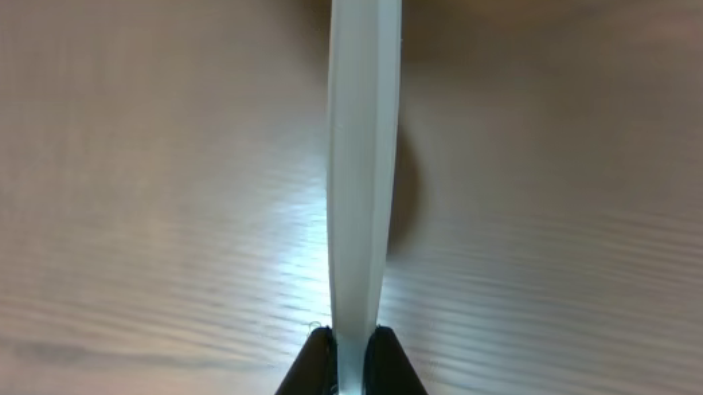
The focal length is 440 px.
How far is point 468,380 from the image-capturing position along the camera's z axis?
0.232m

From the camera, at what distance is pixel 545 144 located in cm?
19.3

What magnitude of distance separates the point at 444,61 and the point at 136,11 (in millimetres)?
133

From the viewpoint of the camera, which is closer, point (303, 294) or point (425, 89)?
point (425, 89)

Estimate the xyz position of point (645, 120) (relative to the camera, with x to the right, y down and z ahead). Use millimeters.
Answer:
(127, -33, 189)

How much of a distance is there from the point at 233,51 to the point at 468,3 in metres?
0.100

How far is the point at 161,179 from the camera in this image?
0.674 feet

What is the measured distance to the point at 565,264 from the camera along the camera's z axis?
210 millimetres

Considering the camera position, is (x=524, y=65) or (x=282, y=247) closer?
(x=524, y=65)

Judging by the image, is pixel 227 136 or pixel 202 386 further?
pixel 202 386

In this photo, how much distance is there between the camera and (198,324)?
229mm

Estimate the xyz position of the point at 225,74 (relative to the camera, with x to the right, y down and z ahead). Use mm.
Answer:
(-55, -54, 190)

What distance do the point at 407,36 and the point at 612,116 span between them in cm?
9.5

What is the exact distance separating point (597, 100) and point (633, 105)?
0.052 ft

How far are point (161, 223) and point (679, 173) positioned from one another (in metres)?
0.241

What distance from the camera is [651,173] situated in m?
0.195

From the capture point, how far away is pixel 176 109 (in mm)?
195

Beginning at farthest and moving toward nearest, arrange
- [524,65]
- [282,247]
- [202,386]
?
[202,386], [282,247], [524,65]

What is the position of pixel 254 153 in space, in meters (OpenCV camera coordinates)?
(-0.044, -0.020, 0.200)

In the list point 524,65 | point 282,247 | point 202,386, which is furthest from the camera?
point 202,386

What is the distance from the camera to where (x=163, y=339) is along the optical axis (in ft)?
0.763

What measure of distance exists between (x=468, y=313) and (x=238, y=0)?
7.10 inches

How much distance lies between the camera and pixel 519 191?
20.0 cm
